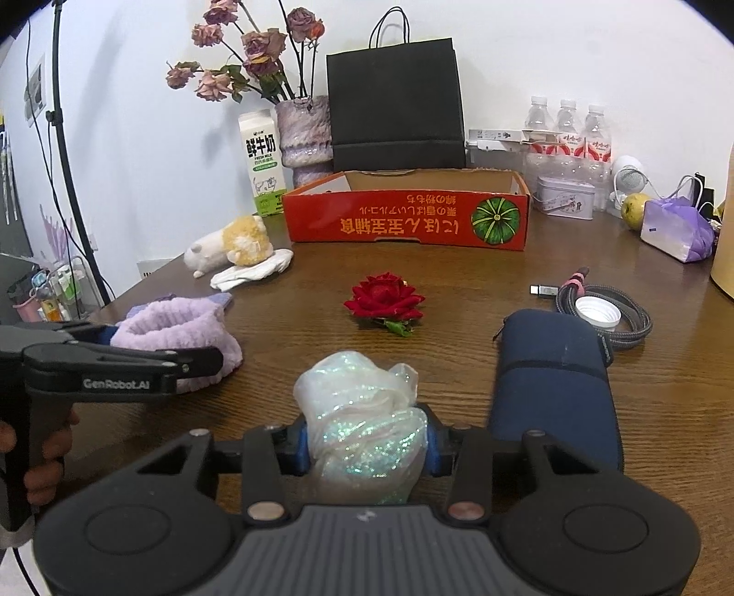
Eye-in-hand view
Prompt: Less than 240 mm between the lens and the spot at (582, 442)? Yes or no?
Response: yes

Prompt: From the camera, how far is the spot at (390, 395)?
Response: 116 mm

Prompt: how far is the spot at (185, 128) from the spot at (523, 354) in real life
Response: 1051 mm

